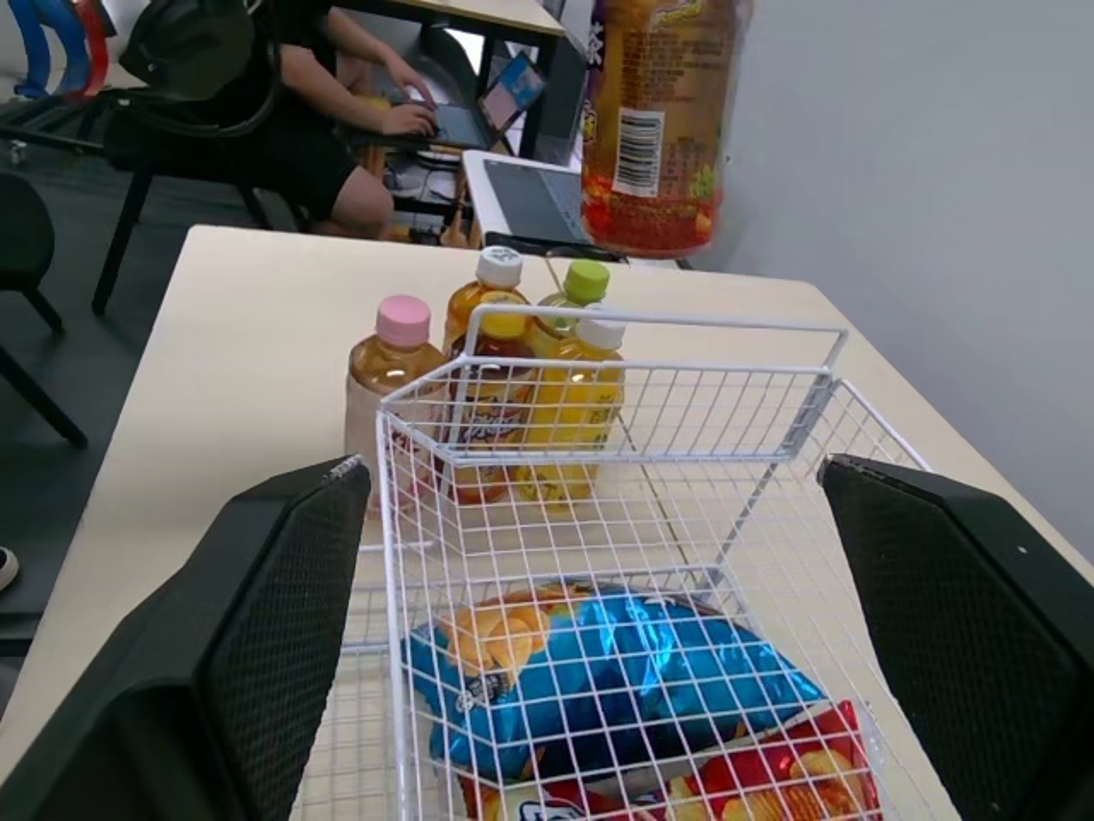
Question: width check, the pink cap at 404,317 vs 2 cm: is it wider
(yes/no)
Answer: Yes.

Question: From the pink cap at 404,317, how far is the white cap at 499,264 (centimeters)? Reply in plain English.
Answer: About 10.2 cm.

Question: Nearer to camera: the pink cap at 404,317, or the white cap at 499,264? Reply in plain English.
Answer: Going with the pink cap.

